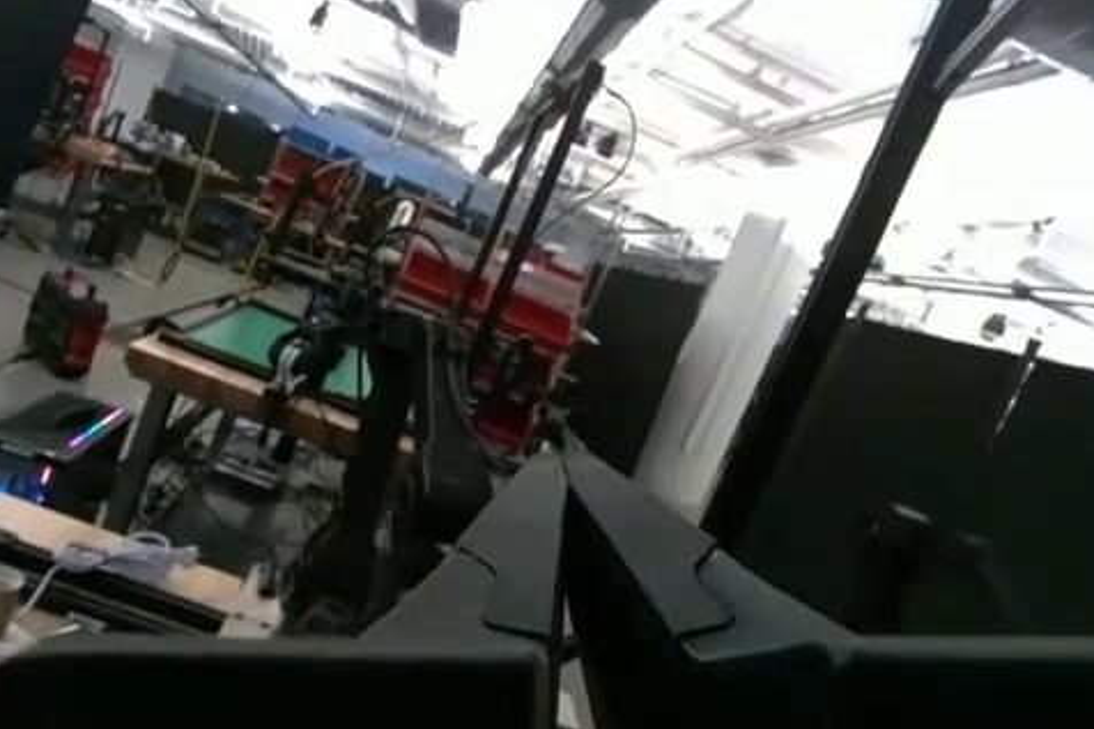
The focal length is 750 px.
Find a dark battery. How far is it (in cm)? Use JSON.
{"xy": [70, 311], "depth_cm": 377.0}
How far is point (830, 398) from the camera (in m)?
3.189
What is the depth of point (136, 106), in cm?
543.2
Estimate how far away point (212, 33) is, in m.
5.318
